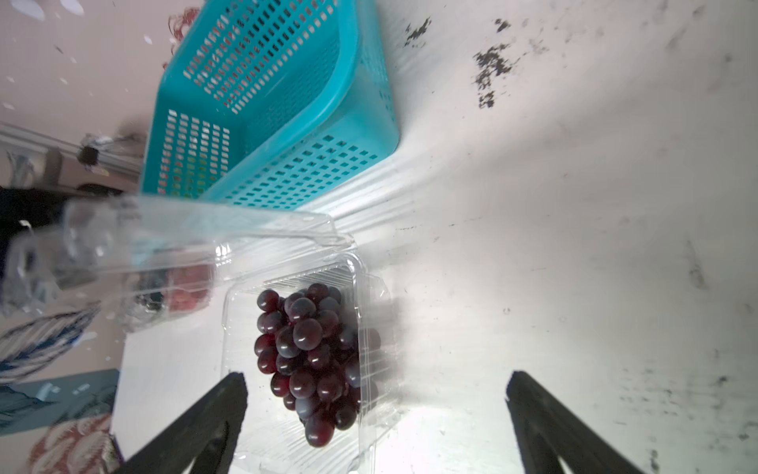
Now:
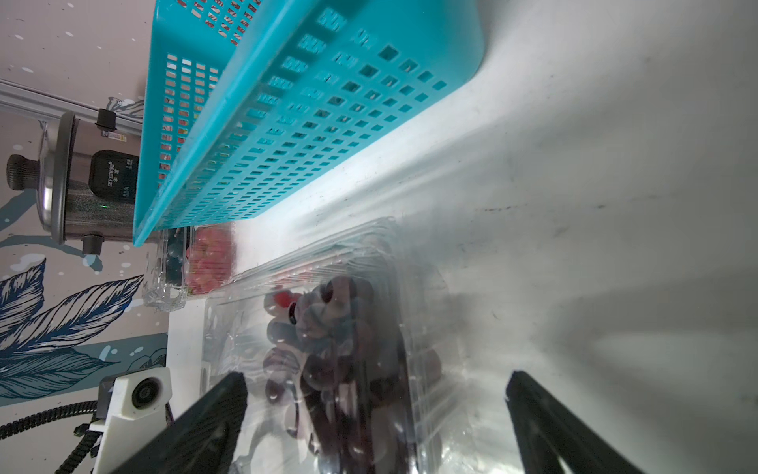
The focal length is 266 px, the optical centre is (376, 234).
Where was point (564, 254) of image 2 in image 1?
[437, 251]
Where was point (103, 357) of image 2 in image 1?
[42, 396]
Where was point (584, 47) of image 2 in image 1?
[444, 144]
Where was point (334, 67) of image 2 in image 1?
[312, 149]
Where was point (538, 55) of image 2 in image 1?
[425, 144]
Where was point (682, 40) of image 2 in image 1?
[479, 147]
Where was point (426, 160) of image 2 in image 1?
[368, 199]
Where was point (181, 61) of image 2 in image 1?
[180, 116]
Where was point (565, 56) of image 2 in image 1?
[436, 147]
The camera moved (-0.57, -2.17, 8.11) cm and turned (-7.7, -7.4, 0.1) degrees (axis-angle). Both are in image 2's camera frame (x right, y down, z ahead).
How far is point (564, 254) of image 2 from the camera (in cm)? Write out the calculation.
Match in image 1: (437, 251)
Lens distortion: small
Corrected for the turn = (437, 251) rotated by (7.7, 7.4, -0.1) degrees = (475, 215)
Shift in x = 475 − 564 = -89 px
Pixels from centre = 475 − 376 = 99 px
Depth = (focal length × move right − pixels from centre × move ahead) ÷ shift = (266 × (-0.57) − 99 × 8.11) ÷ (-89) = (-151.62 − 802.89) ÷ (-89) = -954.51 ÷ (-89) = 10.7 cm
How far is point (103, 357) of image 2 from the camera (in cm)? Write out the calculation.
Match in image 1: (42, 396)
Lens distortion: small, but non-square pixels can throw off triangulation
Estimated depth ≈ 58.0 cm
